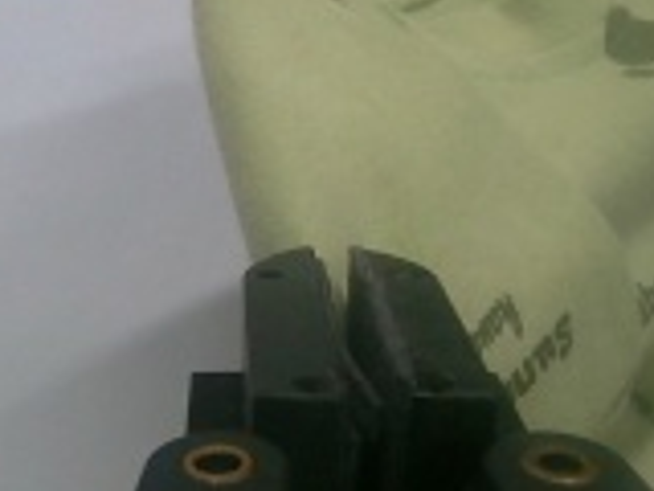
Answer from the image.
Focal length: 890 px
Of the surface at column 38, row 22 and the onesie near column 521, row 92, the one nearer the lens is the onesie near column 521, row 92.
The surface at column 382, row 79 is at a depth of 153 millimeters.
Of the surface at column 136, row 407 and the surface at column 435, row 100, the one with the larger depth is the surface at column 136, row 407.
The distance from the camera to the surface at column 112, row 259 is 236 millimeters.
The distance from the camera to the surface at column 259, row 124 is 129 millimeters.
